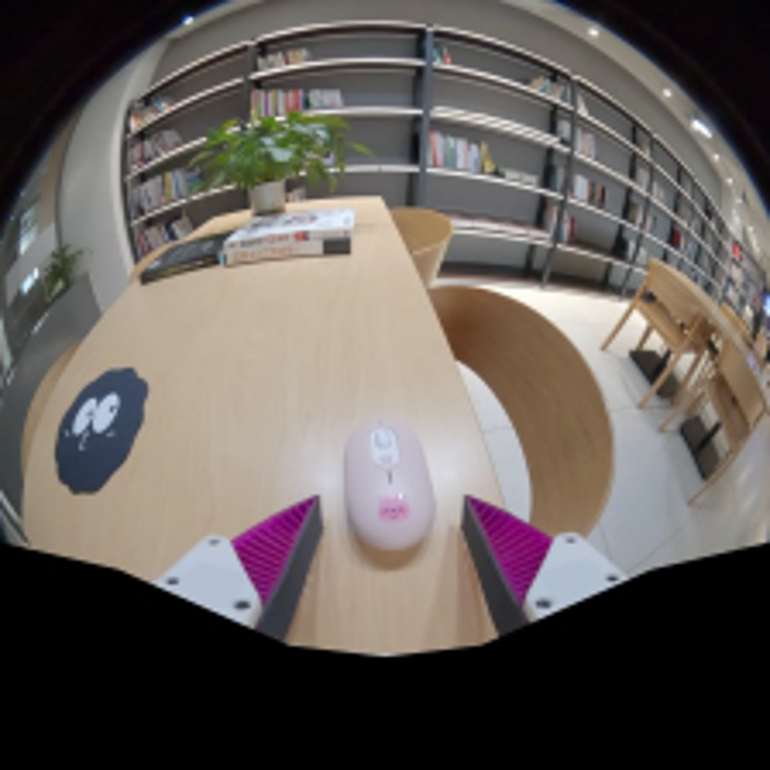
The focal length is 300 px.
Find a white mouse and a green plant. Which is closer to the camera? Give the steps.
White mouse: pixel (390, 489), depth: about 18.0 cm
Green plant: pixel (262, 149), depth: about 47.5 cm
Compare the depths: 18.0 < 47.5
Answer: white mouse
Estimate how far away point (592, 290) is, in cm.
224.4
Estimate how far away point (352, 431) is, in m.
0.256
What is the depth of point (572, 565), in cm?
7.4
